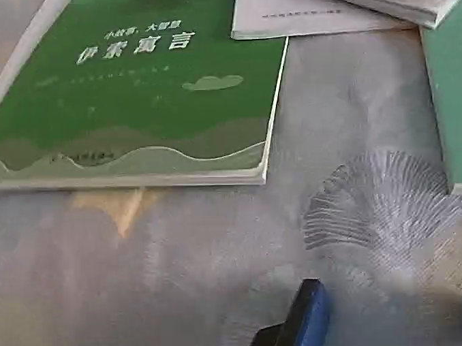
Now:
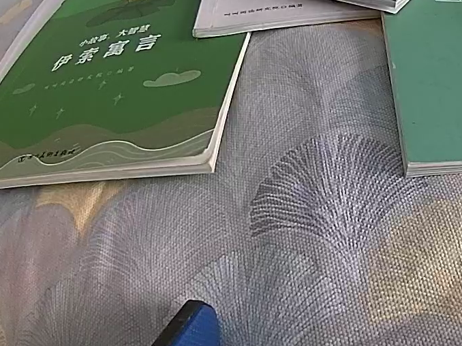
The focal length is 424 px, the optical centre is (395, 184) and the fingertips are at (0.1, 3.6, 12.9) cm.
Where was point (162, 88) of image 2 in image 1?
[203, 92]
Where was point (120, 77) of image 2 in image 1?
[155, 76]
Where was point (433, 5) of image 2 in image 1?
out of view
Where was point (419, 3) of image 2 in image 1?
[456, 18]
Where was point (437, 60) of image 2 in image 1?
out of view
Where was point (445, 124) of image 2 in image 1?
out of view
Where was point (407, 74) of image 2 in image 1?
[450, 94]
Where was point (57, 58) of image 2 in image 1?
[82, 50]
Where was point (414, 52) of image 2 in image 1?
[455, 70]
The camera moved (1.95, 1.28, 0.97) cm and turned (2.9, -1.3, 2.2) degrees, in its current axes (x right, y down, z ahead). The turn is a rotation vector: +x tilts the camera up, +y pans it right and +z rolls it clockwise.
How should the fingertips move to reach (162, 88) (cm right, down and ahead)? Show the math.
Same point in image 1: (203, 92)
Lens distortion: too large to triangulate
Estimated depth ≈ 15.3 cm
Right of the camera ≈ -9.6 cm
Down from the camera ≈ -4.0 cm
From the fingertips = (right, down, depth) − fingertips = (-9.6, -4.0, 15.3) − (0.1, 3.6, 12.9) = (-9.7, -7.6, 2.4) cm
If I closed now, would that point be between the fingertips? no
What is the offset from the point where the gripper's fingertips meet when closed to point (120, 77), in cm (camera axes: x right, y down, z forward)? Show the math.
Same point in image 1: (155, 76)
Lens distortion: too large to triangulate
Estimated depth ≈ 15.8 cm
Right of the camera ≈ -12.5 cm
Down from the camera ≈ -4.9 cm
From the fingertips = (right, down, depth) − fingertips = (-12.5, -4.9, 15.8) − (0.1, 3.6, 12.9) = (-12.6, -8.5, 2.9) cm
If I closed now, would that point be between the fingertips? no
